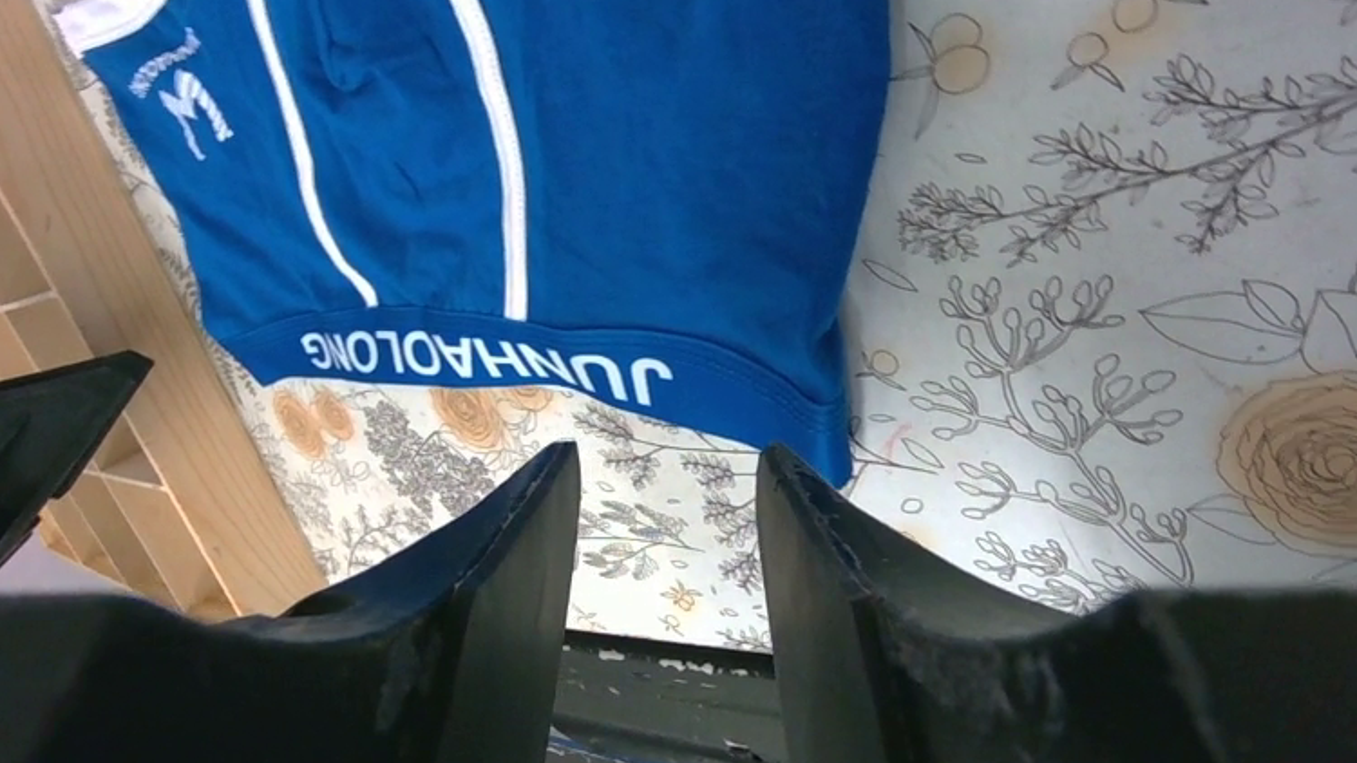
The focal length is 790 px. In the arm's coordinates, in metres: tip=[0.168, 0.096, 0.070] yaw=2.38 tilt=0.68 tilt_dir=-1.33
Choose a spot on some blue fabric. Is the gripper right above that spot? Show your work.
Blue fabric: at (692, 24)
Where the gripper would land: (795, 334)
Error right in the picture ≈ -0.031 m
Error up in the picture ≈ 0.067 m
Picture right, in the arm's axes = (cos(yaw), sin(yaw)) = (cos(2.38), sin(2.38)) = (-0.724, 0.690)
Picture up, in the arm's axes = (-sin(yaw), cos(yaw)) = (-0.690, -0.724)
Move = error right × picture right + error up × picture up = -0.031 × (-0.724, 0.690) + 0.067 × (-0.690, -0.724) = (-0.024, -0.070) m
Goal = tip + move = (0.168, 0.096) + (-0.024, -0.070) = (0.144, 0.026) m
Distance to move = √((-0.024)² + (-0.070)²) = 0.074 m
Lined up (within 0.02 m)? 0.074 ≥ 0.02, so no
